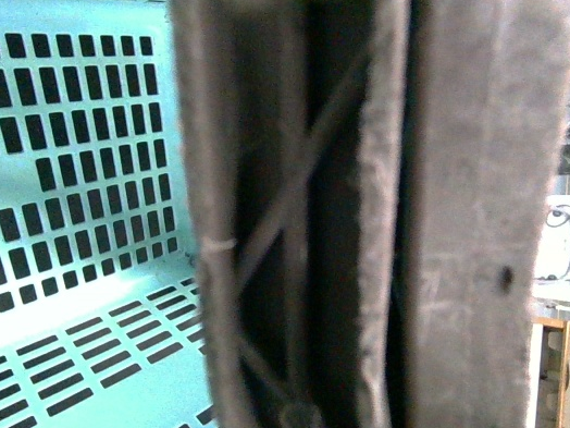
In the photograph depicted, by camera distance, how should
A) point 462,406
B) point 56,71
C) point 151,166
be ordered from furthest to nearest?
point 151,166 > point 56,71 > point 462,406

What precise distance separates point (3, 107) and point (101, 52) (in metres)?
0.065

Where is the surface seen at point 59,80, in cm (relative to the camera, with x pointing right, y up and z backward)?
(-13.5, 8.0, -26.6)

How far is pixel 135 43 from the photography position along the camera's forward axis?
29.1 centimetres

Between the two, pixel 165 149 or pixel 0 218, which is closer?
pixel 0 218

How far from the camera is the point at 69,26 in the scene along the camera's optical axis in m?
0.260

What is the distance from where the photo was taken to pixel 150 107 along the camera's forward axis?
0.313 metres

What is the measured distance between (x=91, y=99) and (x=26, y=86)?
0.120ft

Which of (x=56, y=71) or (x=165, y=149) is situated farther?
(x=165, y=149)

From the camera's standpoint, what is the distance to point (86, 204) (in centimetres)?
30.0

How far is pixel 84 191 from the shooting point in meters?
0.296

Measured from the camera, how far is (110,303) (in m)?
0.326

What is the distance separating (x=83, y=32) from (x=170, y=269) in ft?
0.593

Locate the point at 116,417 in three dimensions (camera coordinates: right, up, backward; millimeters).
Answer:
(-91, -111, -237)

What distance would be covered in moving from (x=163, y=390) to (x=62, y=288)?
4.28 inches

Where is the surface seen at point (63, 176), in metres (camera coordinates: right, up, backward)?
(-0.142, 0.024, -0.285)

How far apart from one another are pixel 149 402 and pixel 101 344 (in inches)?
2.54

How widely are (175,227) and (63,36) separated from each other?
0.154 meters

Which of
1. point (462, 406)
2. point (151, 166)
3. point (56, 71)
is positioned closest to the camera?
point (462, 406)

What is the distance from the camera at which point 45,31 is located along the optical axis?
0.828ft

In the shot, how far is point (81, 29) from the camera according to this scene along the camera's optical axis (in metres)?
0.265

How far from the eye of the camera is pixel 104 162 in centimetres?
30.0

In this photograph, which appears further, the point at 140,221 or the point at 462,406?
the point at 140,221
